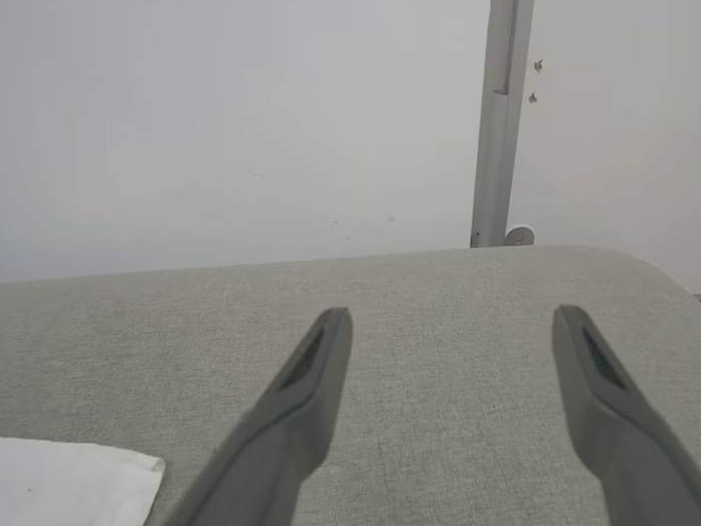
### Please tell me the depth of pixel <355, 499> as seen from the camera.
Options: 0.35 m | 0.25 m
0.25 m

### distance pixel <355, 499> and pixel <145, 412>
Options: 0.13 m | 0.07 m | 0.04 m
0.13 m

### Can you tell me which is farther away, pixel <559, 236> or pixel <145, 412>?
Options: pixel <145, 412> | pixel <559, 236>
pixel <559, 236>

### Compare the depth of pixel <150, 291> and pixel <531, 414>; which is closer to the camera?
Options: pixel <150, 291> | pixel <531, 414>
pixel <531, 414>

